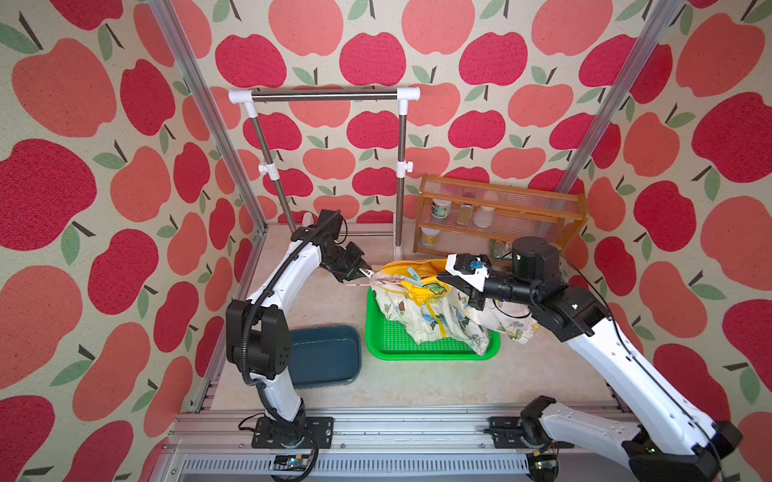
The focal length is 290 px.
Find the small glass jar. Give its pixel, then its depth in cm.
(465, 209), 97.0 cm
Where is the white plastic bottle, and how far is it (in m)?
(483, 215), 1.004 m
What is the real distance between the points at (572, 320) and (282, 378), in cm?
52.0
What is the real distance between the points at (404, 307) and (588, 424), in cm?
49.0
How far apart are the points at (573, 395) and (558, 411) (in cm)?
25.5
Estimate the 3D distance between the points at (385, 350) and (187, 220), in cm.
66.4
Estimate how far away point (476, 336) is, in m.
0.741
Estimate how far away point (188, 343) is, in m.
0.824
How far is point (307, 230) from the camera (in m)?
0.647
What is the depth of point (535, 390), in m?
0.820
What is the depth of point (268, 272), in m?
1.086
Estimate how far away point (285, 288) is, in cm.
52.1
